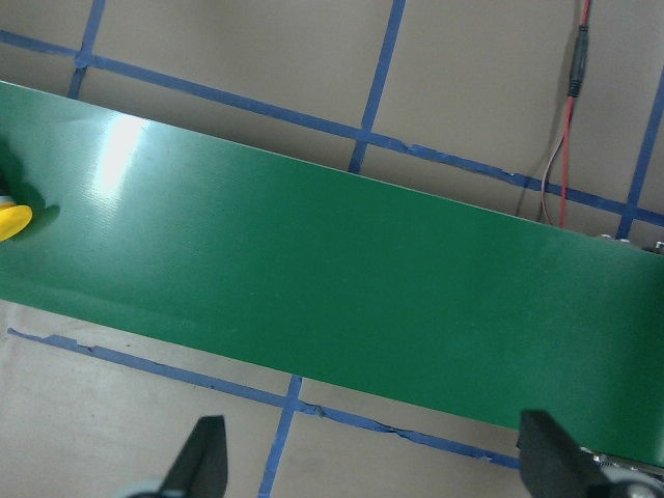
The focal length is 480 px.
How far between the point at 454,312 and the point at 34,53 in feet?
1.32

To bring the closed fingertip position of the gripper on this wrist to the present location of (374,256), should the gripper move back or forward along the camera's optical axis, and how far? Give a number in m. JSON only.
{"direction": "forward", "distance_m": 0.183}

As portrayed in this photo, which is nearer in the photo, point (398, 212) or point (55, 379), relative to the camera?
point (398, 212)

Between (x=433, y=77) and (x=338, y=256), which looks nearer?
(x=338, y=256)

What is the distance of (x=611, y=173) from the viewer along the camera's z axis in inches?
16.23

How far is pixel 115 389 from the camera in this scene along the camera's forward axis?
41.9 centimetres

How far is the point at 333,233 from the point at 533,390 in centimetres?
18.4

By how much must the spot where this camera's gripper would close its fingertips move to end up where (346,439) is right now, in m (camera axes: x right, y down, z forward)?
(-0.001, 0.109, 0.263)

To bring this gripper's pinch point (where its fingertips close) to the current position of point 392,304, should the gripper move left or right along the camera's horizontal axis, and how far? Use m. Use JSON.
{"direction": "right", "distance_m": 0.030}

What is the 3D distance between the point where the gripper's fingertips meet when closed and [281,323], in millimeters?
191

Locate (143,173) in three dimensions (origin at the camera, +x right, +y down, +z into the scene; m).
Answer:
(-0.134, -0.053, 0.340)

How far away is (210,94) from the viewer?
40.5 cm

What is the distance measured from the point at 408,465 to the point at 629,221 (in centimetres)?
28.6

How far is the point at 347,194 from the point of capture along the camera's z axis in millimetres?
341

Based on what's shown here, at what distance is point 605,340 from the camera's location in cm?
34.7

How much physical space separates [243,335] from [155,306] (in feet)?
0.22

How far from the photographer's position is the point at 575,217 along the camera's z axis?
0.41 m

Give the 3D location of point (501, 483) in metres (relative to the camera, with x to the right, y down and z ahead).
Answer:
(0.148, 0.208, 0.427)

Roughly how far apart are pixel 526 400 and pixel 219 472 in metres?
0.28

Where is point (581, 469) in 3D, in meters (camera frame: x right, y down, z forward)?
(0.057, 0.051, 0.110)

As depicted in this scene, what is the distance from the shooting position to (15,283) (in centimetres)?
34.1

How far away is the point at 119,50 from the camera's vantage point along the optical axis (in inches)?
15.85

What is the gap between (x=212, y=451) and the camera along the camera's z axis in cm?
13.1

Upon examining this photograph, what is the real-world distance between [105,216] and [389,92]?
0.801 feet
